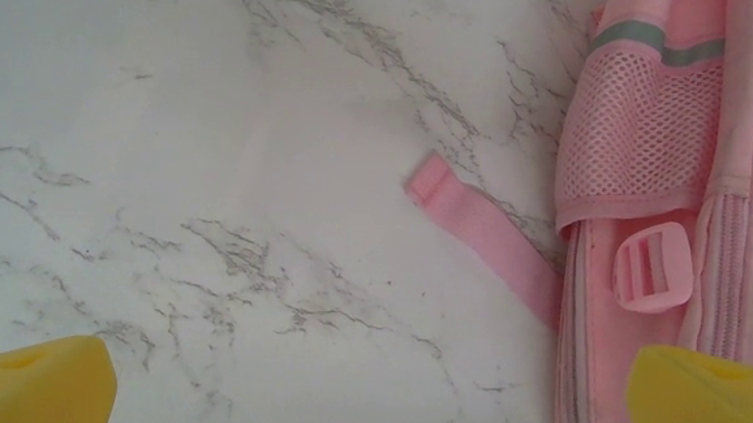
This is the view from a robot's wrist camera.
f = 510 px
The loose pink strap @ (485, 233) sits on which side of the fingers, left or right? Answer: Right for the loose pink strap @ (485, 233).
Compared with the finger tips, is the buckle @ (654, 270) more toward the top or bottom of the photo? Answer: The buckle @ (654, 270) is nearer the top of the photo than the finger tips.
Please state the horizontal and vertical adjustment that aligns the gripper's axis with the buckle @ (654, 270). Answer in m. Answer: To center the buckle @ (654, 270) on the tool axis, the gripper moves 0.112 m to the right and 0.045 m down.
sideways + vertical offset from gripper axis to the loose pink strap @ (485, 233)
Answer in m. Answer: Move the gripper 0.056 m to the right and 0.059 m down.
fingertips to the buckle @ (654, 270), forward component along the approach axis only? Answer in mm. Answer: Approximately 97 mm.
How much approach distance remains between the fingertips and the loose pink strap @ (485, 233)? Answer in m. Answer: About 0.146 m along the axis.
